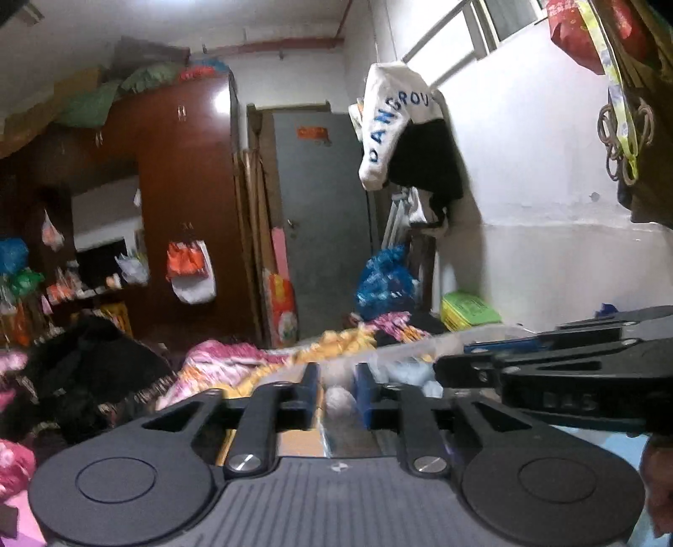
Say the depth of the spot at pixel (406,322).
1.26 meters.
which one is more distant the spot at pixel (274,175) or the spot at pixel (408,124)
The spot at pixel (274,175).
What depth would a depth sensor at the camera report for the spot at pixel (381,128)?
1.07 meters.
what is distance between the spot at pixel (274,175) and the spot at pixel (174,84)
1.20 meters.
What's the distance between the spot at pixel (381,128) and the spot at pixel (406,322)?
0.78 meters.
